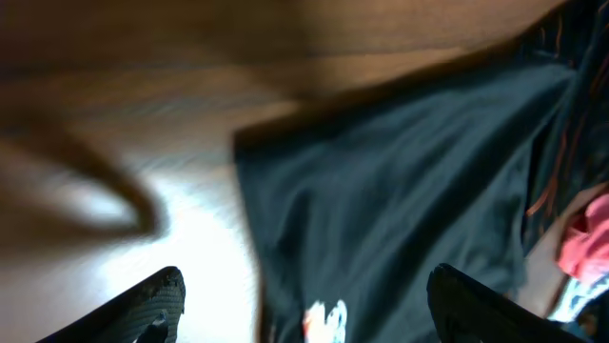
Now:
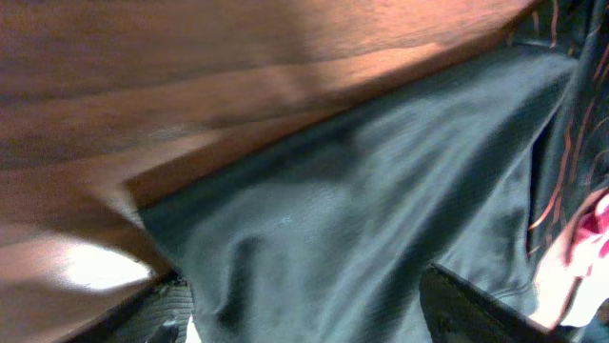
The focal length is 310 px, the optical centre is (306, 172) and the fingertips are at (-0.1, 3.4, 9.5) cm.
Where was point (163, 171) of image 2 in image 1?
[258, 127]
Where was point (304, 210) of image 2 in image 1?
[350, 172]
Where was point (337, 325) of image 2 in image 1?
[364, 272]
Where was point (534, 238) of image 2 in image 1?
[529, 223]
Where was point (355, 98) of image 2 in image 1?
[396, 86]
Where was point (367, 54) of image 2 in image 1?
[409, 52]
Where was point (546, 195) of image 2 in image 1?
[542, 187]
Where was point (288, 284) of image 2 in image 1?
[331, 232]
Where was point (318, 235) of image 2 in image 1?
[358, 195]
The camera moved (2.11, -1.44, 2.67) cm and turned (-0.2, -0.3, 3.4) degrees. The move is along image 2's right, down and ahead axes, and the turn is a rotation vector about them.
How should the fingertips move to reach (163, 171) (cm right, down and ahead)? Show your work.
Same point in image 1: (258, 127)
Lens distortion: small
With the camera's turn undone = (258, 127) rotated by (0.2, 0.3, -3.4) degrees = (257, 129)
Disparity in x = 257 − 163 = 94 px
Pixels from centre = 257 − 306 = -49 px
Depth = (focal length × move right − pixels from centre × move ahead) / disparity = (310 × 2.11 − (-49) × 2.67) / 94 = (654.1 − (-130.83)) / 94 = 784.93 / 94 = 8.4 cm
Right of the camera = (x − centre x) × depth / focal length = (163 − 306) × 8.4 / 310 = -3.9 cm
Down from the camera = (y − centre y) × depth / focal length = (171 − 172) × 8.4 / 310 = 0.0 cm
From the fingertips = (right, down, depth) − fingertips = (-3.9, 0.0, 8.4) − (-0.1, 3.4, 9.5) = (-3.8, -3.4, -1.1) cm
Between the fingers? no
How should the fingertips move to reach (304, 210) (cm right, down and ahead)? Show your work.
Same point in image 1: (350, 172)
Lens distortion: small
With the camera's turn undone = (350, 172) rotated by (0.2, 0.3, -3.4) degrees = (352, 168)
Disparity in x = 352 − 304 = 48 px
Pixels from centre = 352 − 306 = 46 px
Depth = (focal length × move right − pixels from centre × move ahead) / disparity = (310 × 2.11 − 46 × 2.67) / 48 = (654.1 − 122.82) / 48 = 531.28 / 48 = 11.1 cm
Right of the camera = (x − centre x) × depth / focal length = (304 − 306) × 11.1 / 310 = -0.1 cm
Down from the camera = (y − centre y) × depth / focal length = (210 − 172) × 11.1 / 310 = 1.4 cm
From the fingertips = (right, down, depth) − fingertips = (-0.1, 1.4, 11.1) − (-0.1, 3.4, 9.5) = (0.0, -2.0, 1.6) cm
Between the fingers? no
